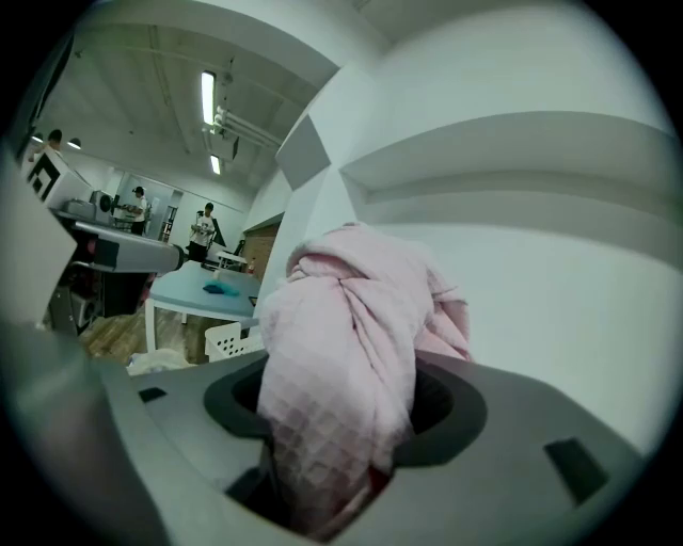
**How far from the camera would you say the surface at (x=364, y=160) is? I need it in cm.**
41.6

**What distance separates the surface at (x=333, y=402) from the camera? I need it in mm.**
61

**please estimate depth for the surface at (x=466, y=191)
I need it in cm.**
30.7

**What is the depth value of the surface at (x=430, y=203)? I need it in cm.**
38.2

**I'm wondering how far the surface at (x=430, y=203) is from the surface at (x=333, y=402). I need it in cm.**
47.4

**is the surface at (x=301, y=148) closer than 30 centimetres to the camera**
No

